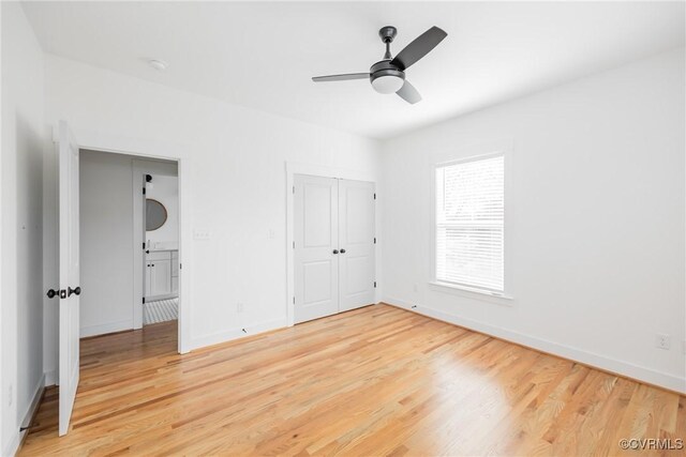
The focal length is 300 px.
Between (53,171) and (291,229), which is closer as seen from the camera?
(53,171)

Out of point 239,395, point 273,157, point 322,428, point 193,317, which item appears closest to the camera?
point 322,428

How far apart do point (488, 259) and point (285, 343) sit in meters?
2.60

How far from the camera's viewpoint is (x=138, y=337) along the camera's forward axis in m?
3.54

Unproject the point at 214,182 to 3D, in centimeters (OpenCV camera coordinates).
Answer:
(-142, -51, 331)

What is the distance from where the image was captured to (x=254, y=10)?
196 cm

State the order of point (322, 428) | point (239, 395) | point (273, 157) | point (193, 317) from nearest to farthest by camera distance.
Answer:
point (322, 428) < point (239, 395) < point (193, 317) < point (273, 157)

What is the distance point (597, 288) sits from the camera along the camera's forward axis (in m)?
2.77

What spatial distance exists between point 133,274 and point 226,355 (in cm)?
181

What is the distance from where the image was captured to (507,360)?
115 inches

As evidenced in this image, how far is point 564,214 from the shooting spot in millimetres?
2963

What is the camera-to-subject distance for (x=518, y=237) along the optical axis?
332 cm

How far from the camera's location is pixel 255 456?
1716mm

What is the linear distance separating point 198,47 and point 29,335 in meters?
2.47

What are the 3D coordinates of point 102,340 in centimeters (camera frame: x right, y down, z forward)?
(-278, 130, 343)

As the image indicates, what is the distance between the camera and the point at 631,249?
2.58 m

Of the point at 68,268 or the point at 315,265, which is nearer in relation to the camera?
the point at 68,268

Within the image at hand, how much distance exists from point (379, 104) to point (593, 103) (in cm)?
204

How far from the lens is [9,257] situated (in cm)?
171

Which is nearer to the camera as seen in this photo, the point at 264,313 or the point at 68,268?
the point at 68,268

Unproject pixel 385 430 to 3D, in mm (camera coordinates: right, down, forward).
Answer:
(273, 1308, 1921)

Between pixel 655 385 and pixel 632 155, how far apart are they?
192 cm

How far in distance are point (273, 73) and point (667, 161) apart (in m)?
3.40
